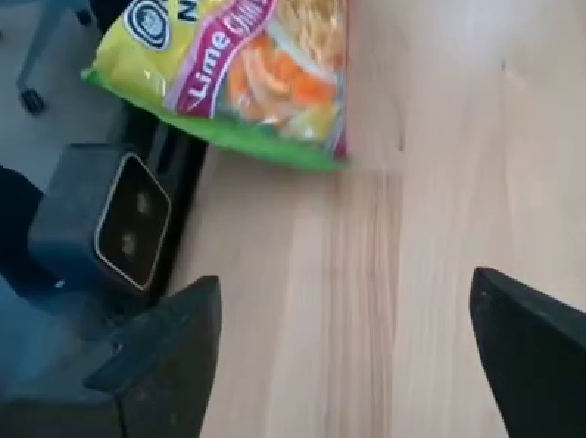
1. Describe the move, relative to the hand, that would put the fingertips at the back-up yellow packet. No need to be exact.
Left 2 inches / up 2 inches / forward 4 inches
